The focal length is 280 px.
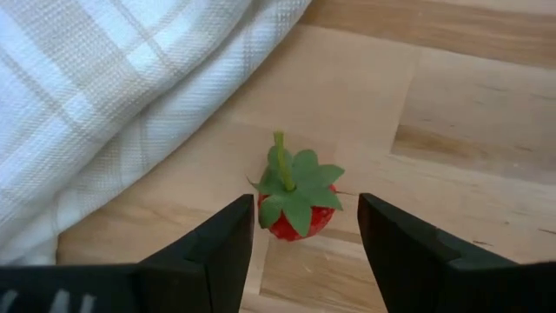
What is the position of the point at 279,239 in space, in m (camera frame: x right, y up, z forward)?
(-0.002, -0.041, 0.140)

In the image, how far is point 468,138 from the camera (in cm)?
11.7

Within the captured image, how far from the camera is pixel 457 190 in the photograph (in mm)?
124

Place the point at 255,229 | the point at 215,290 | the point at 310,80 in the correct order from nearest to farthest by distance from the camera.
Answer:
the point at 215,290 < the point at 310,80 < the point at 255,229

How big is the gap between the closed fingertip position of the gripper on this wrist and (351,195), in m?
0.03

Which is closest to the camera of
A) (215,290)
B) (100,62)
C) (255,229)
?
(215,290)

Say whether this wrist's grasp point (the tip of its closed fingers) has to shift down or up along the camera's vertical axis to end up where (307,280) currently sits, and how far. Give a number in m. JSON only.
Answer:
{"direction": "down", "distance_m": 0.045}

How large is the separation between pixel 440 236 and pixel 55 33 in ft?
0.44

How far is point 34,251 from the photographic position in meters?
0.14

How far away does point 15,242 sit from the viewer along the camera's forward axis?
0.13 metres

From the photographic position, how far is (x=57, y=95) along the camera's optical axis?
96mm

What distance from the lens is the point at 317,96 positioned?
11.9cm

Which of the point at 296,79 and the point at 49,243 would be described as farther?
the point at 49,243

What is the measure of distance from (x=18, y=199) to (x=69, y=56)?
0.06 m

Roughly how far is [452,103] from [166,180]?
0.13 m

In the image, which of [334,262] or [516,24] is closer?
[516,24]

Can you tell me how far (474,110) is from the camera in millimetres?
114

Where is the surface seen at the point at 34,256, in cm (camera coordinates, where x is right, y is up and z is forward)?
(-13.0, -5.1, 14.4)

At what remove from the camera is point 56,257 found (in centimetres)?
15.8

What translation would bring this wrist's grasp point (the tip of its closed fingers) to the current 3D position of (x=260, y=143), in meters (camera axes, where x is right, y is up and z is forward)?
(-0.021, 0.025, 0.020)

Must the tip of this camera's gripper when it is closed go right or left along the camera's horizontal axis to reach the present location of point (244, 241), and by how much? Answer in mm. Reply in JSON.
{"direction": "left", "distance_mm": 23}

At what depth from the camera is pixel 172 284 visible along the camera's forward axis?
0.04m

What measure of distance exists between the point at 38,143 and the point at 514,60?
0.18m

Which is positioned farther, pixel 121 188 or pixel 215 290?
pixel 121 188

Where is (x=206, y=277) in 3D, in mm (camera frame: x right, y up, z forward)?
(-16, -25, 58)

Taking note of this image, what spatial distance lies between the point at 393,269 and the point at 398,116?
6.5 cm
